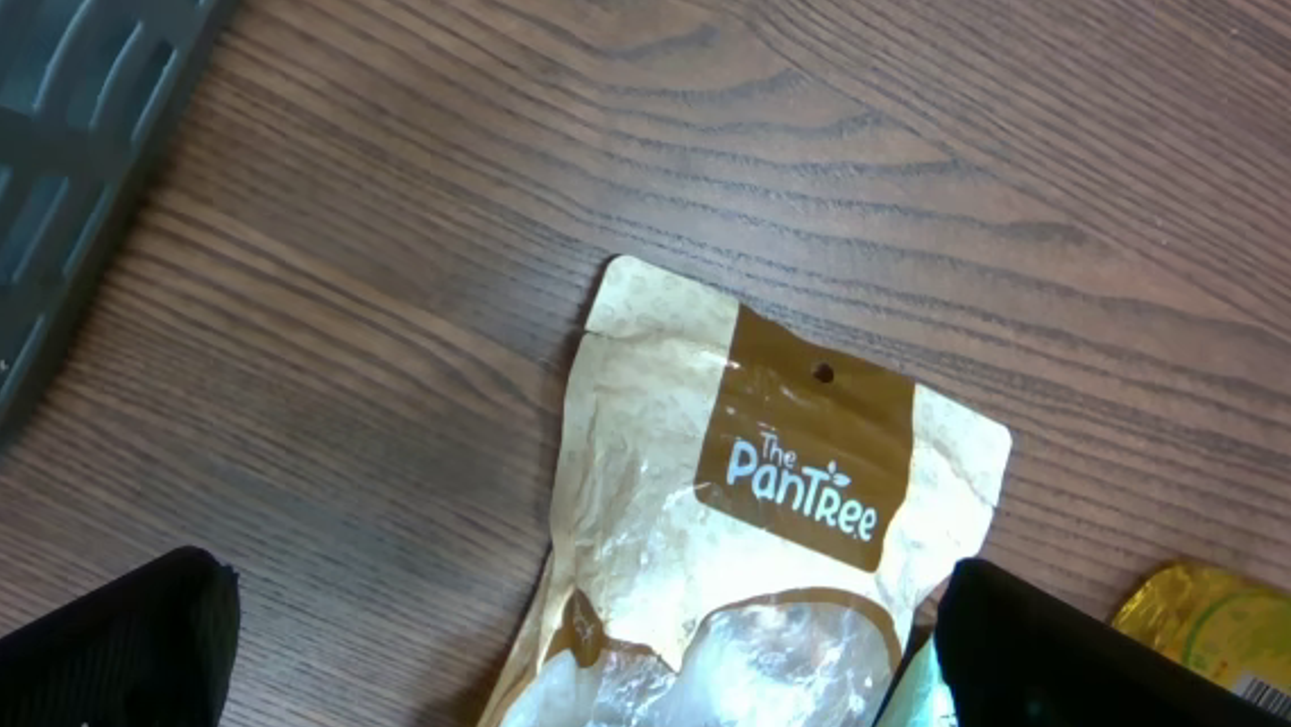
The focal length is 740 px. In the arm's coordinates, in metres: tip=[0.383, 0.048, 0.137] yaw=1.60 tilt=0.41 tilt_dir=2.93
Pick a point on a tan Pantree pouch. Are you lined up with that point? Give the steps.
Tan Pantree pouch: at (780, 479)
Spot straight below the gripper: (526, 410)
Gap right in the image ~ 0.073 m
Gap up in the image ~ -0.015 m
Image right, in the arm's axes = (cos(yaw), sin(yaw)) = (cos(1.60), sin(1.60)) = (-0.029, 1.000)
Image up, in the arm's axes = (-sin(yaw), cos(yaw)) = (-1.000, -0.029)
Move = gap right * image right + gap up * image up = 0.073 * (-0.029, 1.000) + (-0.015) * (-1.000, -0.029) = (0.013, 0.073) m
Target = tip + move = (0.383, 0.048) + (0.013, 0.073) = (0.396, 0.121) m
Distance to move = sqrt(0.013**2 + 0.073**2) = 0.074 m
Lined up (within 0.02 m)? 0.074 >= 0.02, so no
